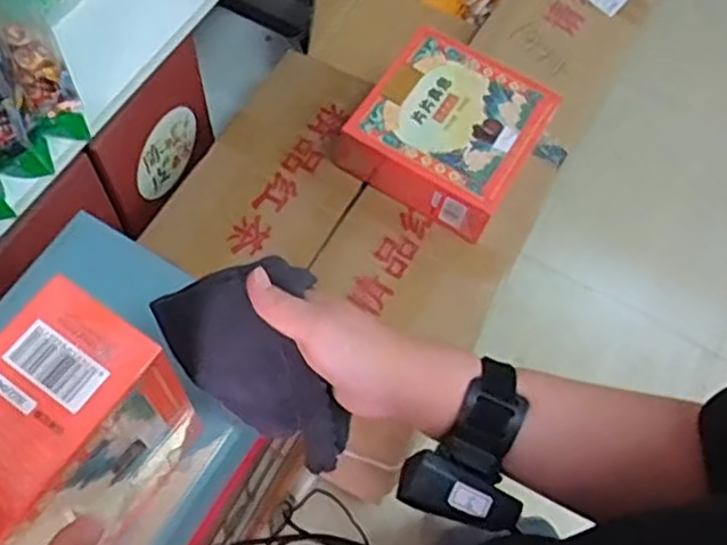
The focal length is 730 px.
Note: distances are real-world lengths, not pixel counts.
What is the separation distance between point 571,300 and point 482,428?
127.9 cm

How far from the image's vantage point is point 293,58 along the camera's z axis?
41.27 inches

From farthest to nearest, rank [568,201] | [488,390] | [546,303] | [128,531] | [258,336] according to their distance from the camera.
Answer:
[568,201] → [546,303] → [128,531] → [258,336] → [488,390]

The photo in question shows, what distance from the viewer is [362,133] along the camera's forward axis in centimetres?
87.4

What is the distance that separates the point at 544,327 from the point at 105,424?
1.386m

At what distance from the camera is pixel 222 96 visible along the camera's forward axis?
1.313 meters

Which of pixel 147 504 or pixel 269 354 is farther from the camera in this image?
pixel 147 504

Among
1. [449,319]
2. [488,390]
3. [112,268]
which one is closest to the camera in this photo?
[488,390]

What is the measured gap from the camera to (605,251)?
1.849 metres

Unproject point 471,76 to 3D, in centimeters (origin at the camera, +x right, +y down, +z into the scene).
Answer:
(13.6, -24.7, 92.7)

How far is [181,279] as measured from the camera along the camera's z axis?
0.646 m

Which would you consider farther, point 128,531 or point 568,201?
point 568,201

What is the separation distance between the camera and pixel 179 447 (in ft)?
1.903

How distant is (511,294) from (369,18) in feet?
2.497

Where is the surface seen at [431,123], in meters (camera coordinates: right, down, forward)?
(0.083, -0.183, 0.899)

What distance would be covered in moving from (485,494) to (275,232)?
0.537 meters

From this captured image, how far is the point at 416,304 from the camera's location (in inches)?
34.67

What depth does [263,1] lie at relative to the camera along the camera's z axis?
47.85 inches

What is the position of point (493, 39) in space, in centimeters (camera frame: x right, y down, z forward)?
(20.6, -36.8, 116.0)

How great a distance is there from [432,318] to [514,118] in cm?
27.0

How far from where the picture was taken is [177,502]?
56.5 centimetres

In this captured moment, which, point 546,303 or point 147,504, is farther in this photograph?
point 546,303

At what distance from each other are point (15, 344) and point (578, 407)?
319 millimetres
